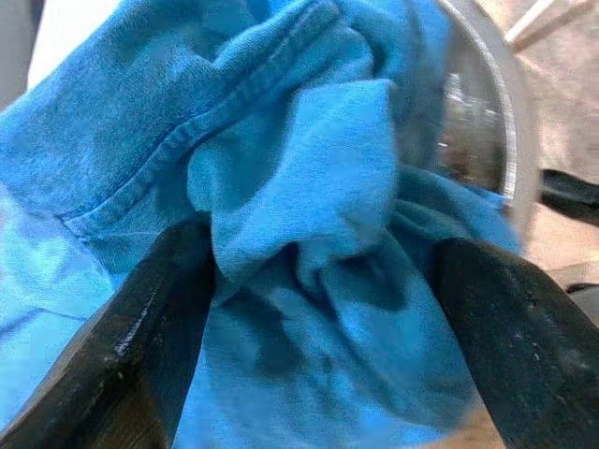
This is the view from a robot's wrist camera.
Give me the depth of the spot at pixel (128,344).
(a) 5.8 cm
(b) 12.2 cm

(a) 5.8 cm

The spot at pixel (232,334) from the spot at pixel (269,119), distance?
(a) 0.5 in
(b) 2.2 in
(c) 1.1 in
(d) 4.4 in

(b) 2.2 in

